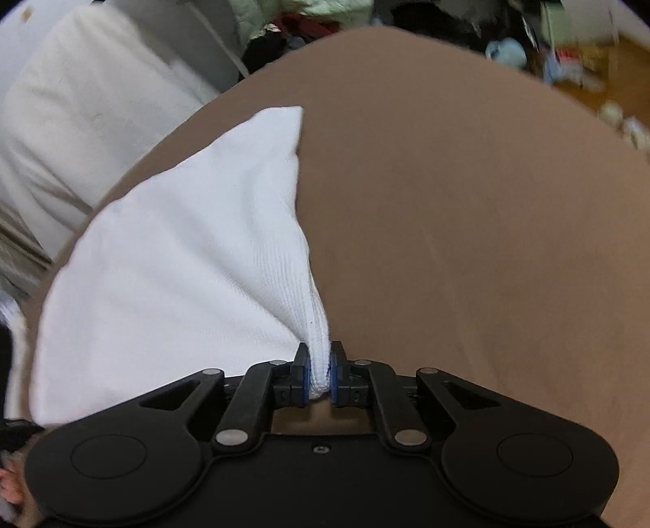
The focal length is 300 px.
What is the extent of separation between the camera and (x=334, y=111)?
0.271 m

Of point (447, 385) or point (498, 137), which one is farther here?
point (498, 137)

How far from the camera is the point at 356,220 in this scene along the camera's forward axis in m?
0.188

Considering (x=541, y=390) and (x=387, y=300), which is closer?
(x=541, y=390)

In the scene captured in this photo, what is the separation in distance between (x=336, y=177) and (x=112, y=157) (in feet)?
2.587

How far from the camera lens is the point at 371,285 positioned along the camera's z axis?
161mm

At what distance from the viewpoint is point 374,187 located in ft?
0.641

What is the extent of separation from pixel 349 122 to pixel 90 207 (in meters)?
0.836

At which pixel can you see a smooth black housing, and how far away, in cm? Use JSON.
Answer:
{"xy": [325, 487], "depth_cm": 4.2}

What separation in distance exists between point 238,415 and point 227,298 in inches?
4.11

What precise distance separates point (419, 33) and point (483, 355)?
4.183 ft

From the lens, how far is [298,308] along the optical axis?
14.1 cm

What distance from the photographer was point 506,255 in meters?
0.133

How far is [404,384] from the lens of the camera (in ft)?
0.285

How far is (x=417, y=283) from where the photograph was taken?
0.149 metres

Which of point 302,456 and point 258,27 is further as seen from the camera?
point 258,27

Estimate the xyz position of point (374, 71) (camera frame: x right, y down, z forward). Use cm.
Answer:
(6.5, -24.6, 28.7)

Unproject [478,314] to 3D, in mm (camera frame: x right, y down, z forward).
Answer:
(76, 16, 128)
